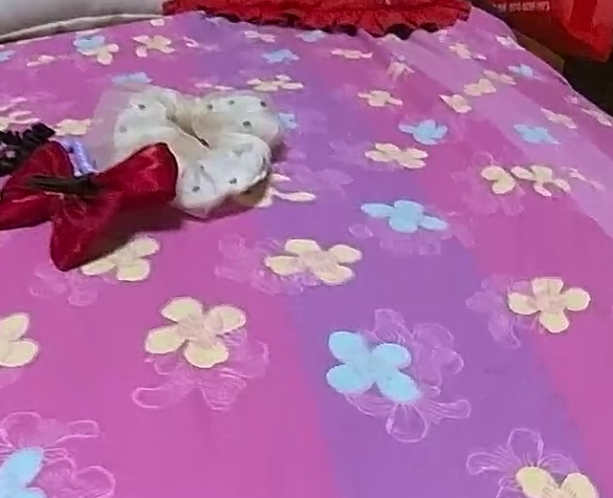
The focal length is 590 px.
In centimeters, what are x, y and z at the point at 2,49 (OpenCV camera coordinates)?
(-34.5, -27.5, 64.4)

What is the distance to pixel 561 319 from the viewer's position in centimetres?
26.9

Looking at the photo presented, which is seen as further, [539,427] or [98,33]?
[98,33]

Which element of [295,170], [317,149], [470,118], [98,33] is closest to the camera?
[295,170]

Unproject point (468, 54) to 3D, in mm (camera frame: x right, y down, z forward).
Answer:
(203, -243, 672)

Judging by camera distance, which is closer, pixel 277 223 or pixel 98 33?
pixel 277 223

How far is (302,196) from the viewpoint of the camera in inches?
13.05

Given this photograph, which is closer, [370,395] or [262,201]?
[370,395]

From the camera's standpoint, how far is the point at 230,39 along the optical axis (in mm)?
636

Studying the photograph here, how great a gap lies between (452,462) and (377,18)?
63.5cm

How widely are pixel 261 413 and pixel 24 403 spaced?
8.7 cm

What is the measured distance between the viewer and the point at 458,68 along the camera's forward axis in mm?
609

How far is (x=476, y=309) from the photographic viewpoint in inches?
10.41

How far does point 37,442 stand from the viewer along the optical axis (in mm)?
177

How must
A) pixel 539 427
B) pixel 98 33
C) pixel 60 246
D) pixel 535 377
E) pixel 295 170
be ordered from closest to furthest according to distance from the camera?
pixel 539 427 → pixel 535 377 → pixel 60 246 → pixel 295 170 → pixel 98 33

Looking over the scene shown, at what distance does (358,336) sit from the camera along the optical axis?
0.780 ft

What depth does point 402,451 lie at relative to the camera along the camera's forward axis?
19.2cm

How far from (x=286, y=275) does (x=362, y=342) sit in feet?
0.169

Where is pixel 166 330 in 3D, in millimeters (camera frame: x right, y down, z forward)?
(-56, 32, 230)

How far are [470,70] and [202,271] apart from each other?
1.536ft

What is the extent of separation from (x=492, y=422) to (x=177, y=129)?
229 millimetres

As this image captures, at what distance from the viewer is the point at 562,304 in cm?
27.9

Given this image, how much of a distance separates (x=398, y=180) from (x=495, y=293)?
4.37 inches
